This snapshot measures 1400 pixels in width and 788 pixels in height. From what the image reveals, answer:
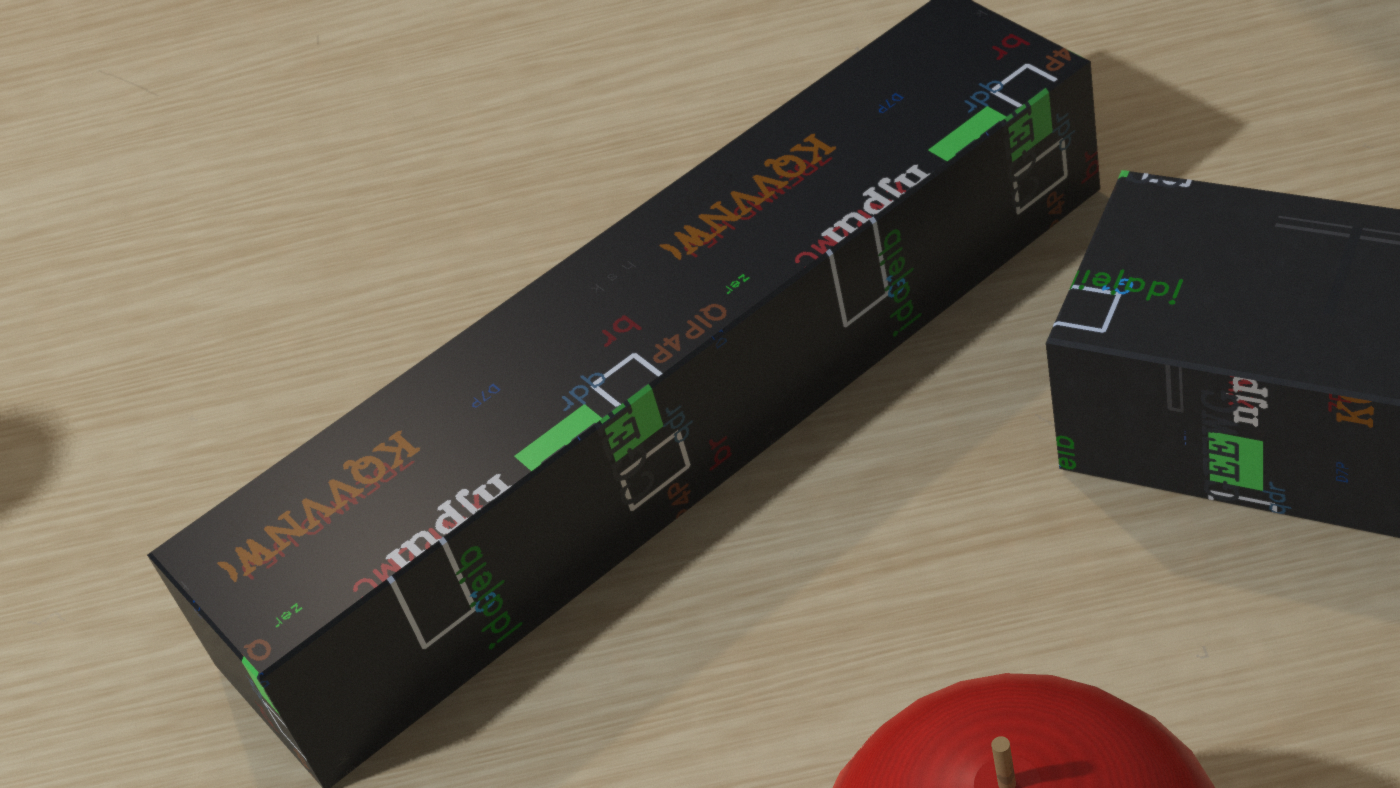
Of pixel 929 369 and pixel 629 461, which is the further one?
pixel 929 369

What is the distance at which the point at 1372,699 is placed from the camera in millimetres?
363

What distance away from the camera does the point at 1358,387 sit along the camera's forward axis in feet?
1.19

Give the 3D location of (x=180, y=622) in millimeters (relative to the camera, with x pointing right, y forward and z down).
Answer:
(-105, 428, 46)

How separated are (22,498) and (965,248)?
0.21m

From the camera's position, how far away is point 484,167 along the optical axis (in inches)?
19.98

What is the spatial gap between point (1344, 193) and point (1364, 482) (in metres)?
0.09

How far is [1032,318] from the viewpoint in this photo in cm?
43.9

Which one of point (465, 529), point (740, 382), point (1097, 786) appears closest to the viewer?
point (1097, 786)

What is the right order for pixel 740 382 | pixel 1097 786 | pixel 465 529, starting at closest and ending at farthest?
pixel 1097 786 → pixel 465 529 → pixel 740 382

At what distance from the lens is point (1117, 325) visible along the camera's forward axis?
1.253 ft

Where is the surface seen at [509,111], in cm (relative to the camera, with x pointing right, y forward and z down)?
(-4.7, 52.0, -7.0)

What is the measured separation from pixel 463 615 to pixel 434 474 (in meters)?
0.03

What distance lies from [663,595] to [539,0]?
0.20m

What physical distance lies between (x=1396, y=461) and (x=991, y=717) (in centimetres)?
10.7

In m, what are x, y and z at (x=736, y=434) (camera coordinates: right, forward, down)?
(0.007, 0.419, 0.008)

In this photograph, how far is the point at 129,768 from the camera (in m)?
0.41

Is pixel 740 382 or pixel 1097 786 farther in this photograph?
pixel 740 382

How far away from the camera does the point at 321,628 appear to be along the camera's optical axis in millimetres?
370

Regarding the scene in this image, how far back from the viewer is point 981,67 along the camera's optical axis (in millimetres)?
438

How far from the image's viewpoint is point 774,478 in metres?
0.42

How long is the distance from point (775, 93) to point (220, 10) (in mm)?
168
